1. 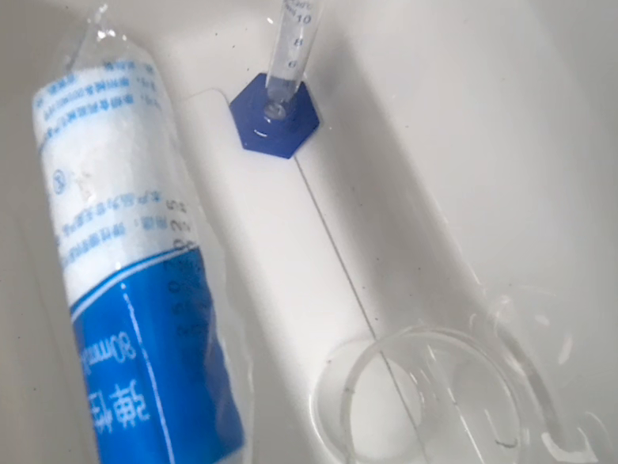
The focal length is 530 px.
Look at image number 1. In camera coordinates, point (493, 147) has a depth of 19 centimetres.
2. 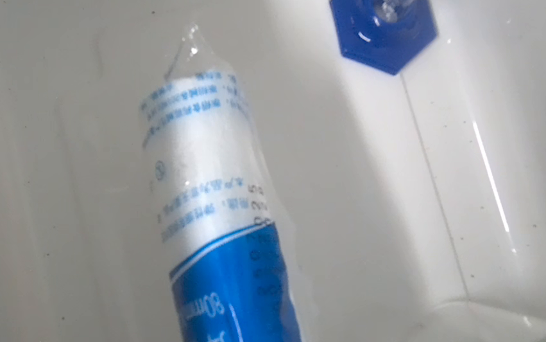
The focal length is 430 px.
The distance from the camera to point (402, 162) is 17 centimetres.
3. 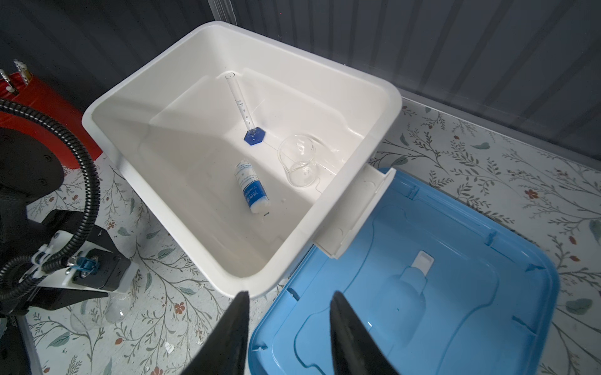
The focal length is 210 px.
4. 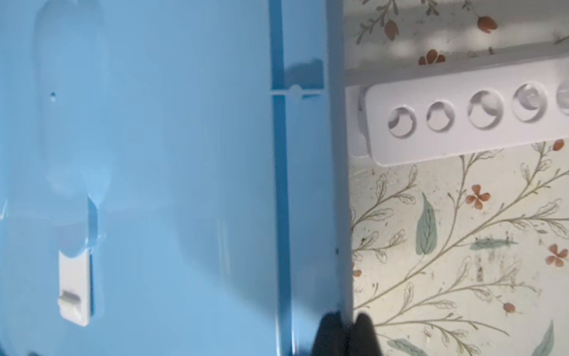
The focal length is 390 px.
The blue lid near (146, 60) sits 12 centimetres from the camera.
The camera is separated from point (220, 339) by 13 centimetres.
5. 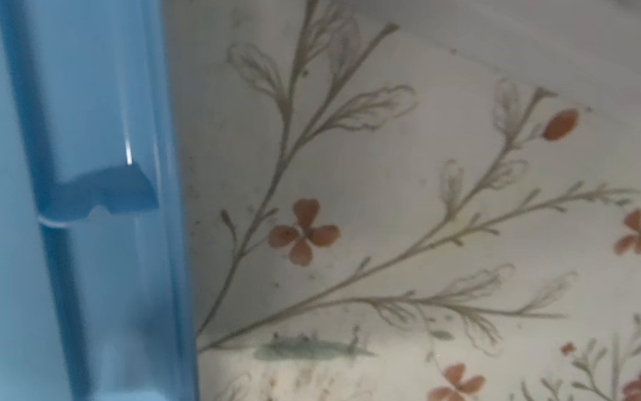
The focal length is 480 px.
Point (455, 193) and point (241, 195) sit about 5 centimetres from each other.
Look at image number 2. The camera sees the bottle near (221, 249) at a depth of 10 centimetres.
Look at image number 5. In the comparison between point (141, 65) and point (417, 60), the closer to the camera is point (141, 65).
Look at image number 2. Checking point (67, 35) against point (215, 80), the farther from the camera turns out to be point (67, 35).
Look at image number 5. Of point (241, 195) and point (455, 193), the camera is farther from point (455, 193).
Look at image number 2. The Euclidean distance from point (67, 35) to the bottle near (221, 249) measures 12 centimetres.
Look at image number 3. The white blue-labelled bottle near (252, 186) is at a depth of 35 centimetres.
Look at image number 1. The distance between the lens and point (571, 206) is 17 centimetres.
